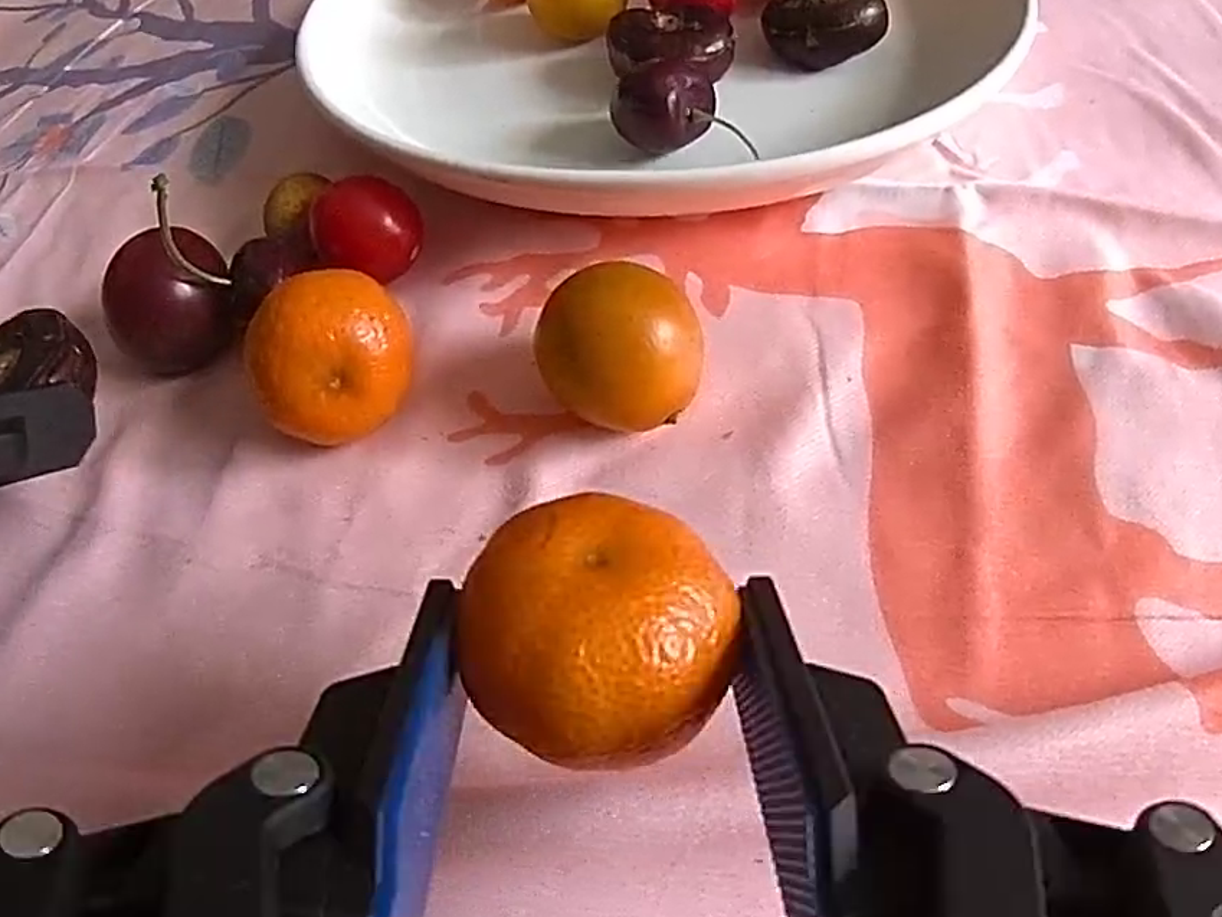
### With the camera turning leftward, would whatever is at the centre of the current view leave the shot earlier or later than the plate at pixel (405, 91)?
earlier

### The plate at pixel (405, 91) should sit in the middle of the final image. Trimming is not allowed, only adding canvas: which side, right or left?
left

